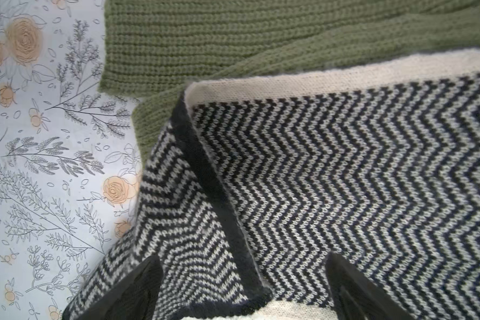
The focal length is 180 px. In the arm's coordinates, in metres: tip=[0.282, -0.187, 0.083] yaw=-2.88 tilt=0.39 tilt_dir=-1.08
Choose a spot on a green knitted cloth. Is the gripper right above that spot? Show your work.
Green knitted cloth: pixel (175, 40)
Where the gripper would land: (246, 214)
Offset right in the image: about -0.060 m
Offset up in the image: about 0.137 m
Image right, in the arm's axes = (cos(yaw), sin(yaw)) = (cos(-2.88), sin(-2.88)) = (-0.966, -0.259)
Image up, in the arm's axes = (-sin(yaw), cos(yaw)) = (0.259, -0.966)
Move = offset right * image right + offset up * image up = -0.060 * (-0.966, -0.259) + 0.137 * (0.259, -0.966) = (0.093, -0.117) m
New position = tip + move = (0.282, -0.187) + (0.093, -0.117) = (0.375, -0.304) m
Distance to move = sqrt(0.093^2 + (-0.117)^2) = 0.149 m
Lined up (within 0.02 m)? 0.149 >= 0.02, so no
